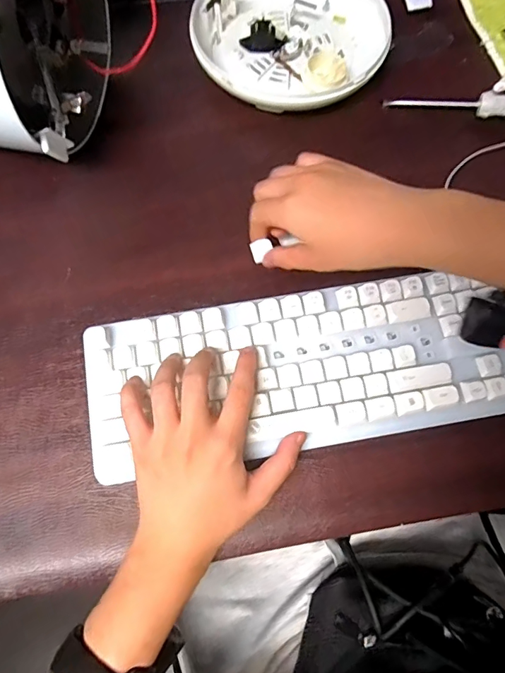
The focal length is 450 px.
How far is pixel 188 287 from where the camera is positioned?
0.406m

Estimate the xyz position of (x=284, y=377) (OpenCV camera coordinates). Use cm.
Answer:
(2.5, 3.3, 35.1)

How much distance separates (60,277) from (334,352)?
25.0 cm

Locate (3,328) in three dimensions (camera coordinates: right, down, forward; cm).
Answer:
(-21.5, -0.6, 38.2)

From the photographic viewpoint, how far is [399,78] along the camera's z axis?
0.478 metres

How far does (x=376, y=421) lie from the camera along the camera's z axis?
34.2 centimetres

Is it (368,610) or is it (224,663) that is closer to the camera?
(368,610)

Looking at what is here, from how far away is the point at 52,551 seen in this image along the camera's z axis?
32.0cm

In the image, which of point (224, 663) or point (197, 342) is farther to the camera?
point (224, 663)

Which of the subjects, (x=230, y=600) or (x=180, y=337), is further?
(x=230, y=600)

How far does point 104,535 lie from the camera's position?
1.069 feet

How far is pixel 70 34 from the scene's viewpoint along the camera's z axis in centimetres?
42.1

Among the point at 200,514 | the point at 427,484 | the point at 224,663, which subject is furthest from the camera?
the point at 224,663

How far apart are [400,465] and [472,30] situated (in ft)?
1.635

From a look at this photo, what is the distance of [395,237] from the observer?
290mm

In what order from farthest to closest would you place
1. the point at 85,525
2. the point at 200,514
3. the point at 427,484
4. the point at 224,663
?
the point at 224,663 → the point at 427,484 → the point at 85,525 → the point at 200,514

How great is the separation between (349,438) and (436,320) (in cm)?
12.3

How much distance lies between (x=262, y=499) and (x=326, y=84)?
1.330 feet

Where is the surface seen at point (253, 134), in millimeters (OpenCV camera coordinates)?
(1, -206, 468)

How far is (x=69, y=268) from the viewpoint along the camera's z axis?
0.403m

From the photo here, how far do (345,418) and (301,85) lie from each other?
344 millimetres

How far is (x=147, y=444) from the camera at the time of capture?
30.6 centimetres

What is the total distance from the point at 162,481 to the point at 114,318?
0.518 feet
